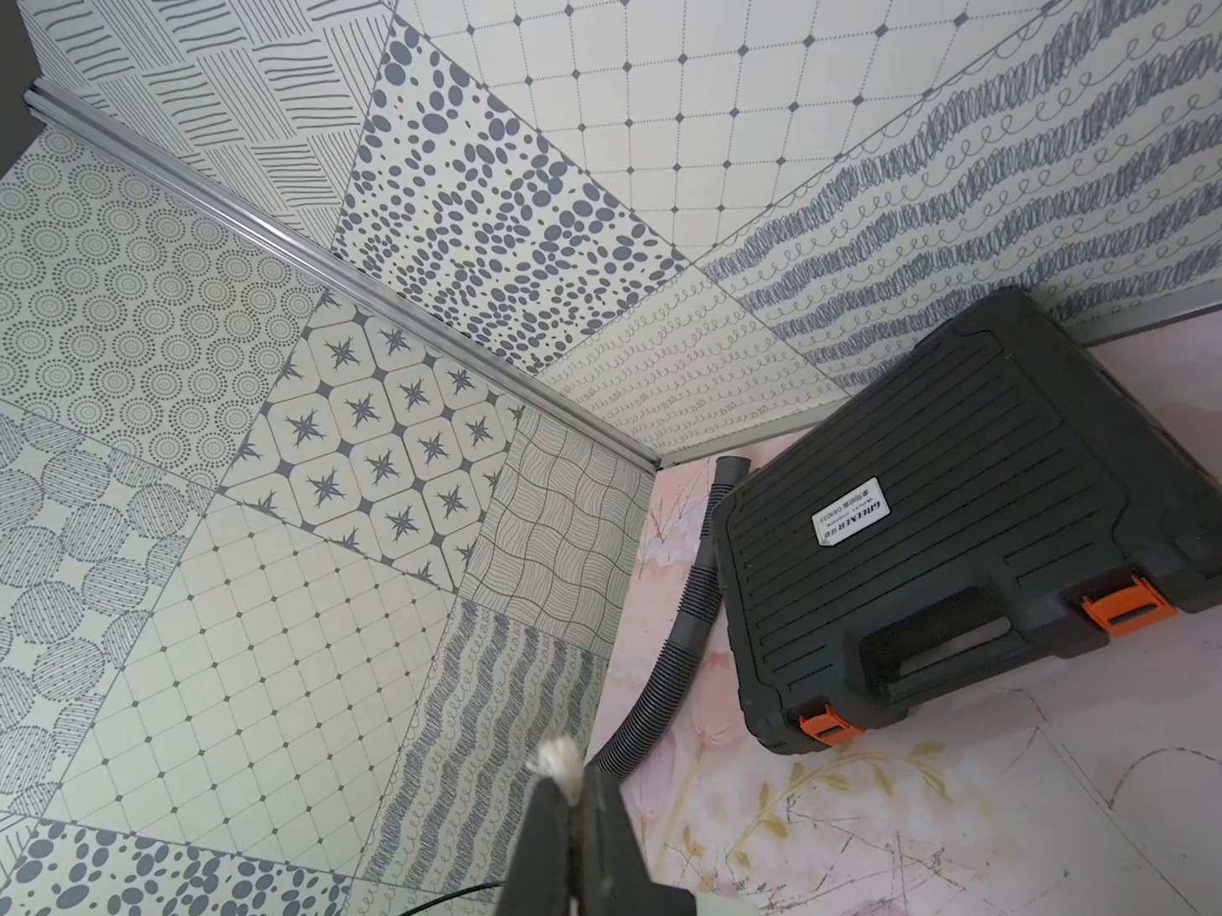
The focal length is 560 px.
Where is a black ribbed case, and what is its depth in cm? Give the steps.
Position in the image: (972, 537)
Endpoints: (869, 386), (1026, 664)
Size in pixels = √((1026 - 869)² + (664 - 386)²) = 319 px
Physical size ≈ 26.8 cm
Depth = focal length × physical size / size in pixels = 560 × 26.8 / 319 = 47.0 cm
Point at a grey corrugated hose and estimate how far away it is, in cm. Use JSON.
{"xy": [659, 685], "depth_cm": 71.2}
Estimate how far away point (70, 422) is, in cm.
64.1
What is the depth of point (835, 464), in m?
0.569
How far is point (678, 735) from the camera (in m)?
0.703
